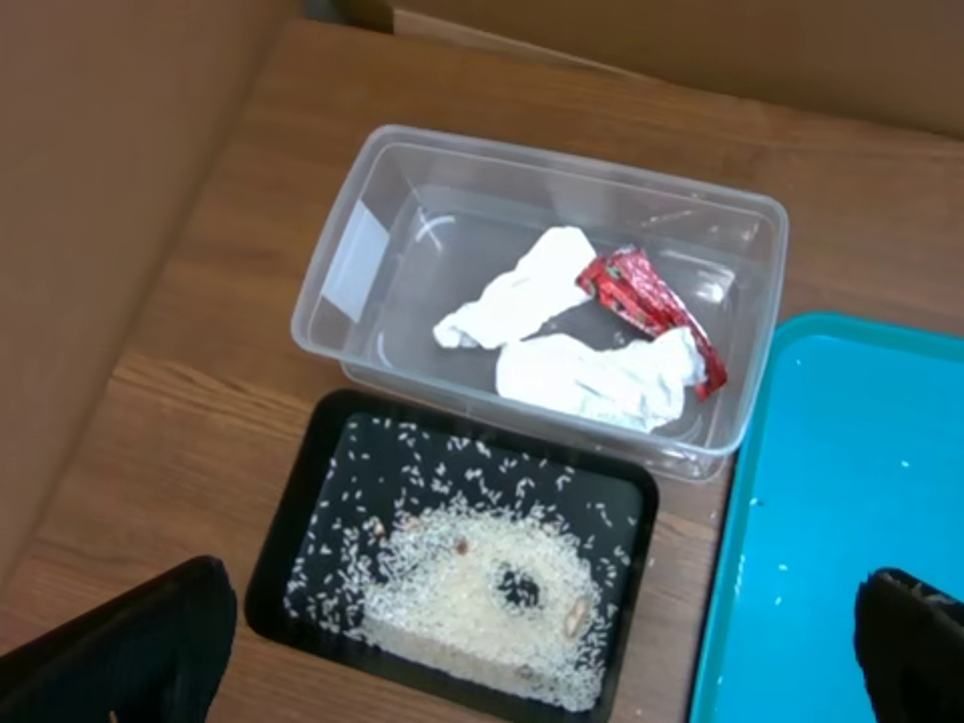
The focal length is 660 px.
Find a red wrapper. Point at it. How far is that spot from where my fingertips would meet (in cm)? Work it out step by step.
Where the fingertips would meet: pixel (543, 593), depth ≈ 9.5 cm
Red wrapper: pixel (619, 280), depth ≈ 51.0 cm
Ahead = object depth − fingertip depth = 51.0 − 9.5 = 41.5 cm
Right of the fingertips ≈ 5.5 cm
Down from the fingertips ≈ -9.8 cm
Distance = √(ahead² + right² + down²) = √(41.5² + 5.5² + (-9.8)²) = 43.0 cm
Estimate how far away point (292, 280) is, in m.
0.580
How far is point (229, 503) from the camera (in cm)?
52.5
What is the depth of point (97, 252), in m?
0.532
